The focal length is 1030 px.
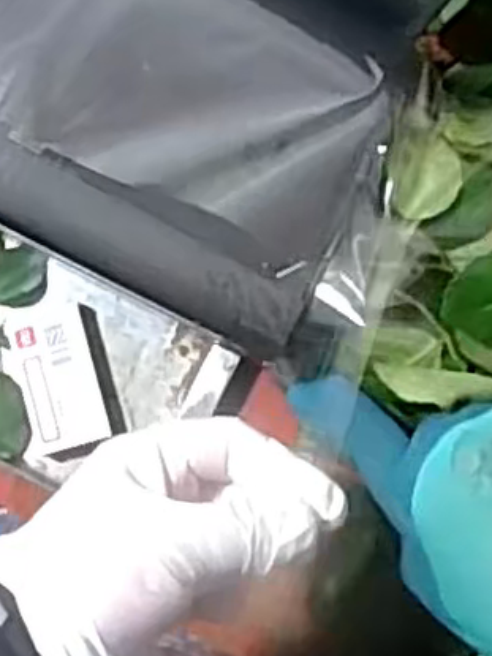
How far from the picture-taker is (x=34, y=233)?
0.391 m

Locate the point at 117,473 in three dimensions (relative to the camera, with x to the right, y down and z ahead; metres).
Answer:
(-0.043, 0.048, 0.353)

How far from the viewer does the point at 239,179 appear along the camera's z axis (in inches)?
14.99

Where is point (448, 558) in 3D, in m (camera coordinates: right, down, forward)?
(0.066, 0.074, 0.357)

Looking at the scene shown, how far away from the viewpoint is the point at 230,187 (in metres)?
0.380

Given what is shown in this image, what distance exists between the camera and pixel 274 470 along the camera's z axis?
0.371m

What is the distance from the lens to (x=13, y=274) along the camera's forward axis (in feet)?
1.719

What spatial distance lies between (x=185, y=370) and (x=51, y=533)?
0.210m

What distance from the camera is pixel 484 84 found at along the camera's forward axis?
53.6 centimetres

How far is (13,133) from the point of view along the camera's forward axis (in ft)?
1.249

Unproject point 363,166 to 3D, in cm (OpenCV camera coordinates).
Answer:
(4.4, -6.1, 38.6)

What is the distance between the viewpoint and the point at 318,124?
38.7cm

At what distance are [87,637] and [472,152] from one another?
23.0 centimetres

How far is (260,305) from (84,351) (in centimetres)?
15.1

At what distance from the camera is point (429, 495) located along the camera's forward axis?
1.194 feet
